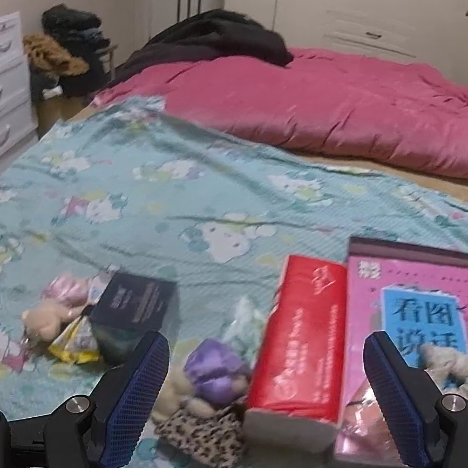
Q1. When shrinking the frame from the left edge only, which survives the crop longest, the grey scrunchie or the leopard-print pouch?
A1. The grey scrunchie.

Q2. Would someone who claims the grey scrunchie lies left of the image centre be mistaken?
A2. Yes.

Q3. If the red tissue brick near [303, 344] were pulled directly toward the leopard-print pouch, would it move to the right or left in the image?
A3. Left.

